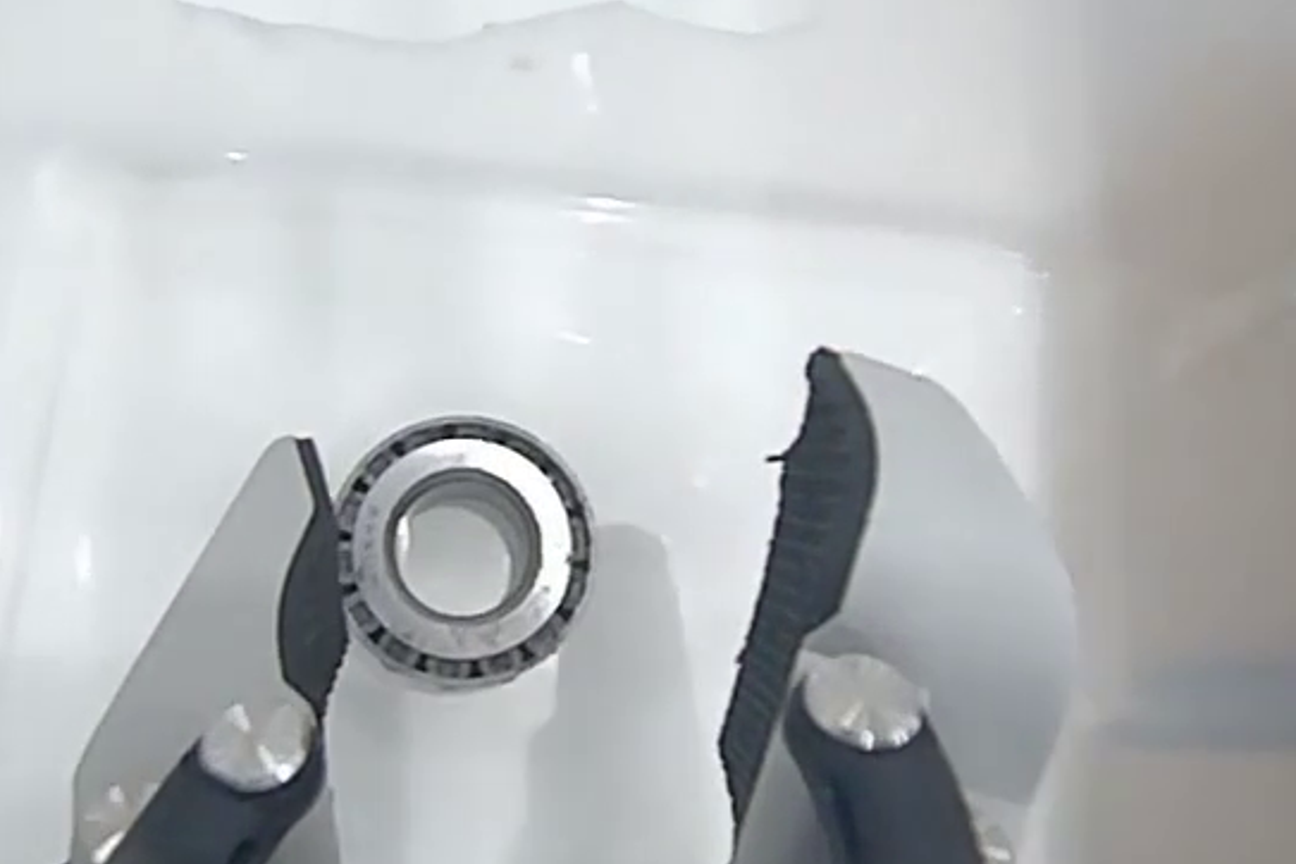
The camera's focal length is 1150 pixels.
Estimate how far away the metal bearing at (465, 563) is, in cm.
16.3
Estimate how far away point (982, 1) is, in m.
0.14
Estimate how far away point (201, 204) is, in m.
0.19
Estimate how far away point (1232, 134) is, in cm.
14.6
